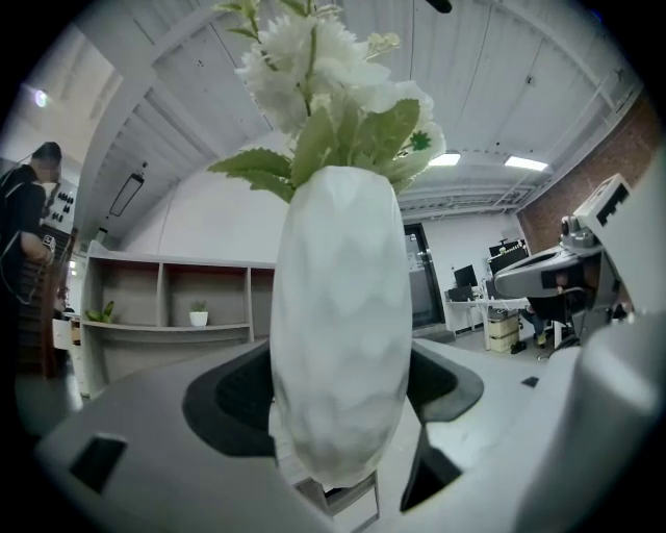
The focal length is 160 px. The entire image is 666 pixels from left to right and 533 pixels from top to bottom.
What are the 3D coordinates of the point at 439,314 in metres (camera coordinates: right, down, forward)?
(2.205, 1.053, 2.908)

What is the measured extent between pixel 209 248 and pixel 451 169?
131.33 inches

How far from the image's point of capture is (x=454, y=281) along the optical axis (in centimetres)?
295.5

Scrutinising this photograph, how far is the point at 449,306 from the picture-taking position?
2.865 m

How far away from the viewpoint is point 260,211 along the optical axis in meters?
1.015

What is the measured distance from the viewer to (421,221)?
3372mm

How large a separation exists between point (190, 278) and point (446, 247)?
4106 mm

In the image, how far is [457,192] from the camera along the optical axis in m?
2.361

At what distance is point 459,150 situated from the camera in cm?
161.7

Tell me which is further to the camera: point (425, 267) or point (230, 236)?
point (425, 267)

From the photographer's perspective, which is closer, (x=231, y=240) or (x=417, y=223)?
(x=231, y=240)

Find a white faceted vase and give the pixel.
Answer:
(339, 343)

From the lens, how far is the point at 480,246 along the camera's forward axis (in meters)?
2.969

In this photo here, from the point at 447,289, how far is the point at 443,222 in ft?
5.269

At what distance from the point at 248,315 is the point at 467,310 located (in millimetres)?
3960

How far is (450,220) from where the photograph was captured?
3.247 metres

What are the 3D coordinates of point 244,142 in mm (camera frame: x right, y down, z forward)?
(-1012, -1365, 1328)

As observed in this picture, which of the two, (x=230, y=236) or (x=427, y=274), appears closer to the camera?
(x=230, y=236)

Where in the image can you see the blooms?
(322, 73)
